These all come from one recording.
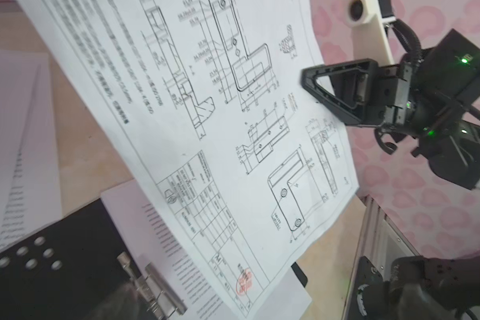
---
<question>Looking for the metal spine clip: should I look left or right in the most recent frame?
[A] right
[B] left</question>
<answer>B</answer>
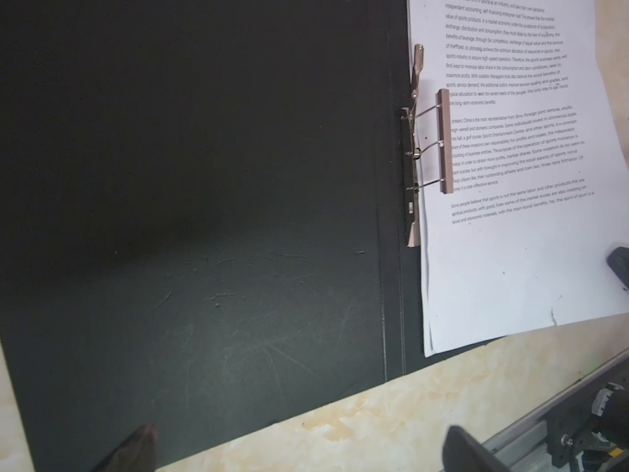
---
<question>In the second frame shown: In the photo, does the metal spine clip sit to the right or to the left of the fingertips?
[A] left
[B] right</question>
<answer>B</answer>
